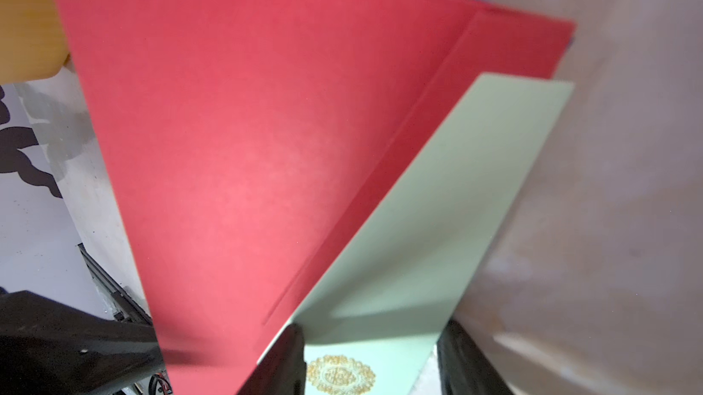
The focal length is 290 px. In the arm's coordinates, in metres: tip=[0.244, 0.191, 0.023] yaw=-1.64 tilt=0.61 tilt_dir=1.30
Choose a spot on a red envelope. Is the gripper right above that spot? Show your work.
Red envelope: pixel (275, 76)
Spot straight below the gripper: (376, 335)
Offset right in the picture ≈ -0.018 m
Offset up in the picture ≈ 0.077 m
Picture right, in the arm's axes = (cos(yaw), sin(yaw)) = (cos(-1.64), sin(-1.64)) = (-0.069, -0.998)
Picture up, in the arm's axes = (-sin(yaw), cos(yaw)) = (0.998, -0.069)
Move = offset right × picture right + offset up × picture up = -0.018 × (-0.069, -0.998) + 0.077 × (0.998, -0.069) = (0.078, 0.013) m
Target = tip + move = (0.244, 0.191) + (0.078, 0.013) = (0.322, 0.204) m
Length of the move = √(0.078² + 0.013²) = 0.079 m
Lined up (within 0.02 m)? 0.079 ≥ 0.02, so no
